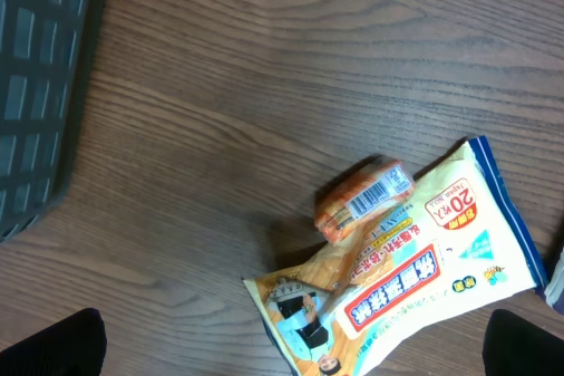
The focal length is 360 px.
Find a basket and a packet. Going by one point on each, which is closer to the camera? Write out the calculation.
Basket: pixel (12, 46), depth ≈ 19.6 cm
Packet: pixel (434, 257), depth ≈ 28.2 cm
Comparison: 19.6 < 28.2
Closer: basket
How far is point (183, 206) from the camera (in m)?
0.318
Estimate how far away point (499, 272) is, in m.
0.295
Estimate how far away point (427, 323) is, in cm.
31.5
